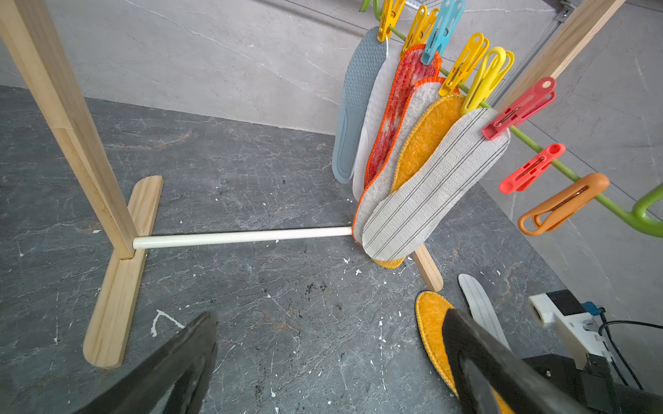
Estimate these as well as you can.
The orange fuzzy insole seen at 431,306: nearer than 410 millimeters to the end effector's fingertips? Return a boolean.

true

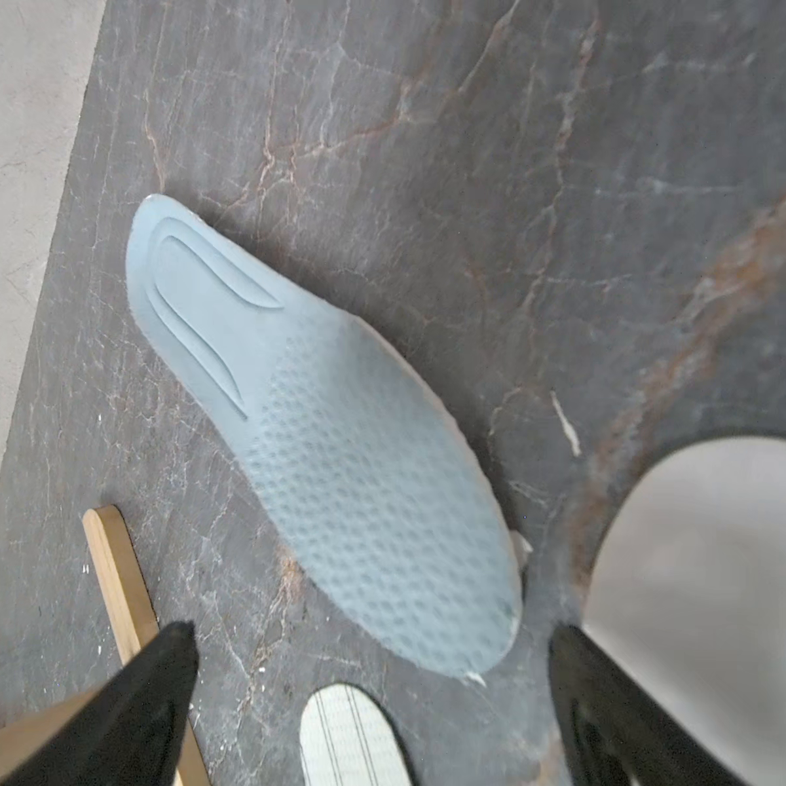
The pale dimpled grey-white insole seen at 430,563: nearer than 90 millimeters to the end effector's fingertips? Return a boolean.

true

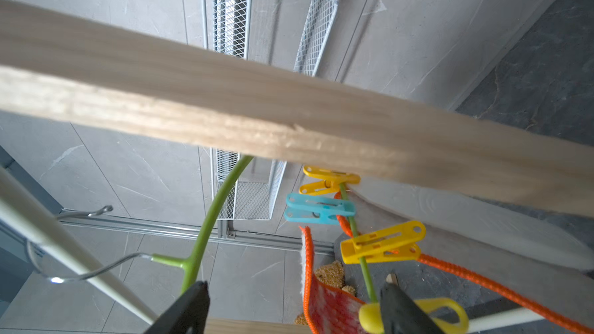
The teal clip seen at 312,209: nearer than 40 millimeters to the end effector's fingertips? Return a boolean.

false

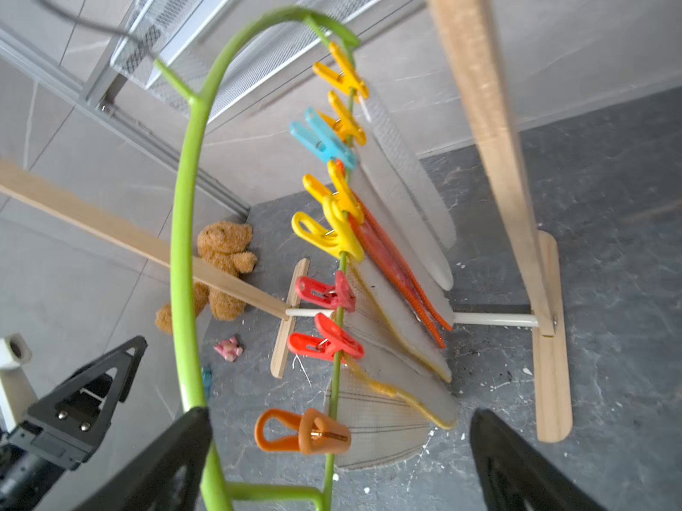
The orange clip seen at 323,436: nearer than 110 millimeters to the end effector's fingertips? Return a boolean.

true

